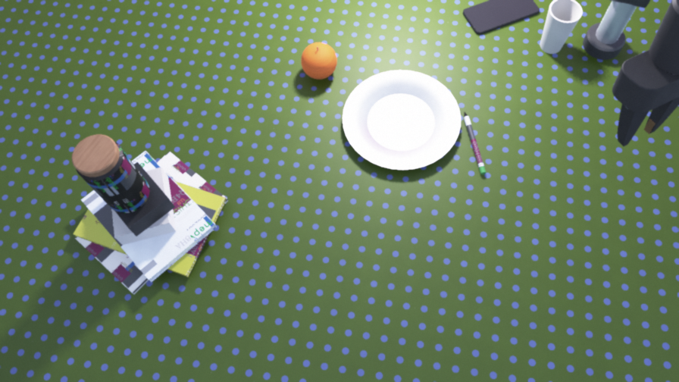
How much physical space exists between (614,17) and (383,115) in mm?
501

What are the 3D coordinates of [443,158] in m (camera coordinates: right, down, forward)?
(0.209, -0.066, 1.167)

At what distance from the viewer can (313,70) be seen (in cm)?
121.7

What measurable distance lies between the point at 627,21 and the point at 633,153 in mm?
268

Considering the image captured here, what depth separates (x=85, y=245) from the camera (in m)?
1.105

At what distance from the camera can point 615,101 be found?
3.960ft

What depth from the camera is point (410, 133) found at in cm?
119.0

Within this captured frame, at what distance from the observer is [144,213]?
1.013 meters

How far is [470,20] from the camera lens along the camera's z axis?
4.290 ft

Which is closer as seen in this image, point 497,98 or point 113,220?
point 113,220

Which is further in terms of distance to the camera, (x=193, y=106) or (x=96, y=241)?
(x=193, y=106)

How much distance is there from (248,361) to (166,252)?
251 mm

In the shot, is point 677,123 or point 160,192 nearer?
point 160,192

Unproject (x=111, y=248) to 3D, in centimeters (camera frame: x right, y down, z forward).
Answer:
(-42.7, 10.7, 108.9)

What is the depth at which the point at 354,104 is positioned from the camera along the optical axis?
1214 millimetres

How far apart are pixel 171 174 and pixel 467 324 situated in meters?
0.637

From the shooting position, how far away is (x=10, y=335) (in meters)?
1.046
